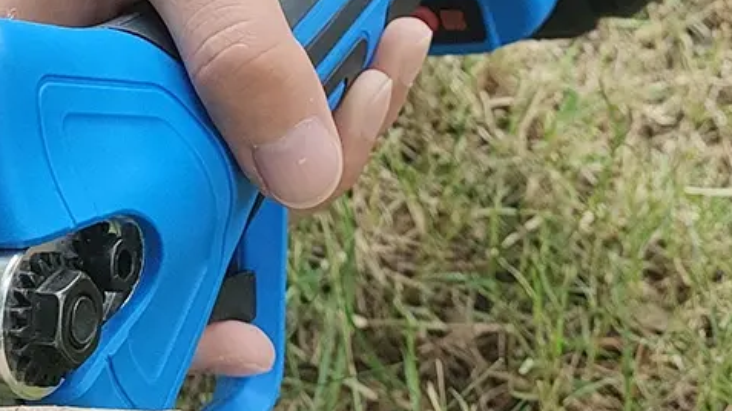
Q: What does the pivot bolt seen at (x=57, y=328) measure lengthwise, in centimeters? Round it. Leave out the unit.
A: 2
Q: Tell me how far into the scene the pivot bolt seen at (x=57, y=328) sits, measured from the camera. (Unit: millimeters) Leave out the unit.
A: 368
